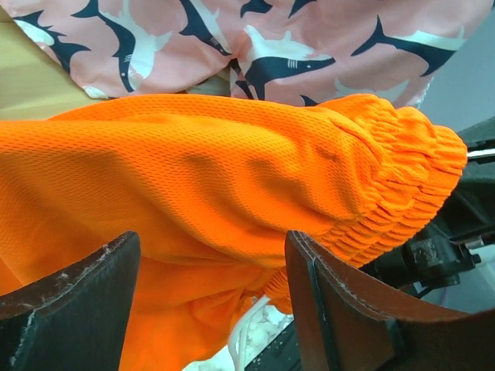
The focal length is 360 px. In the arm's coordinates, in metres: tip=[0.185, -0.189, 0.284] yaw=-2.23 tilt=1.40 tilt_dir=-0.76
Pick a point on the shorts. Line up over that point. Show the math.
Shorts: pixel (191, 173)
Where the gripper would land: (214, 238)
Gap right in the picture ~ -0.020 m
Gap up in the picture ~ 0.014 m
Picture right, in the arm's axes = (cos(yaw), sin(yaw)) = (cos(-2.23), sin(-2.23)) = (-0.612, -0.790)
Picture up, in the arm's axes = (-sin(yaw), cos(yaw)) = (0.790, -0.612)
Move = gap right * picture right + gap up * picture up = -0.020 * (-0.612, -0.790) + 0.014 * (0.790, -0.612) = (0.023, 0.007) m
Target = tip + move = (0.185, -0.189) + (0.023, 0.007) = (0.208, -0.182) m
Length of the move = sqrt(0.023**2 + 0.007**2) = 0.024 m
Already lined up (within 0.02 m)? 0.024 >= 0.02, so no
